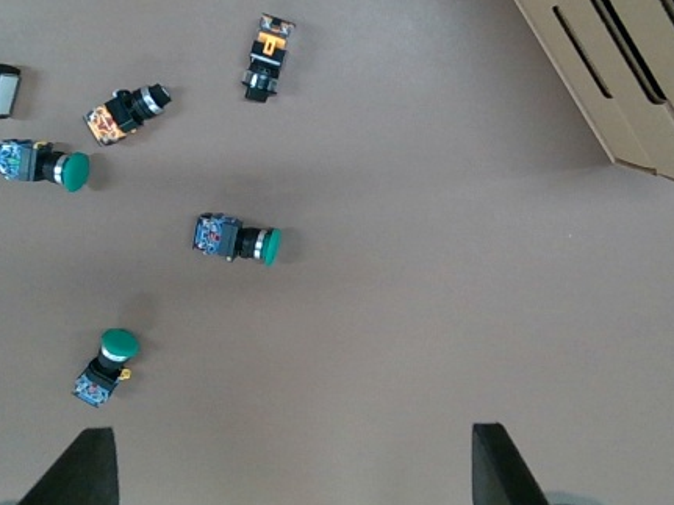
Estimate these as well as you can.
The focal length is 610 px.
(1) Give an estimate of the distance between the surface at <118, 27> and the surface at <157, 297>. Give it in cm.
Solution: I get 26.7 cm.
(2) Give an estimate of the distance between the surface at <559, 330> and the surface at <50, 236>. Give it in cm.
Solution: I get 52.7 cm.
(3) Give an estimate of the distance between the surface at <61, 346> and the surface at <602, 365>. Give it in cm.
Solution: I get 56.8 cm.
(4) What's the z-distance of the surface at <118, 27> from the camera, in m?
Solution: 0.550 m from the camera.
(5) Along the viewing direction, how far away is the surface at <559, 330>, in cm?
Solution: About 63.0 cm from the camera.
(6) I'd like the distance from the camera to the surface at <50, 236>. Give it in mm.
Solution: Roughly 607 mm.
